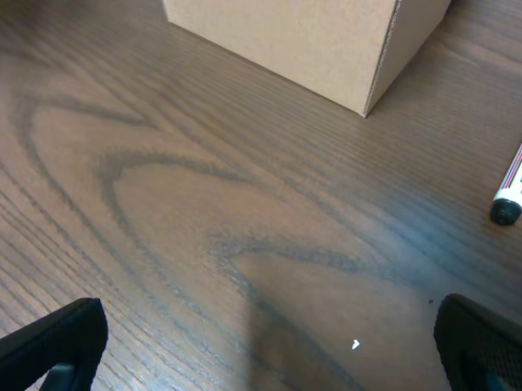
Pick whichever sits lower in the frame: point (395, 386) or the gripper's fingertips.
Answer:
point (395, 386)
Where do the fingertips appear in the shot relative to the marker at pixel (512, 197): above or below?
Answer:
below
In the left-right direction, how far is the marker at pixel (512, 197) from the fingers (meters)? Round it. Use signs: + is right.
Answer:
+0.13
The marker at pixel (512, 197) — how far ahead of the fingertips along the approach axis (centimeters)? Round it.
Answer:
10
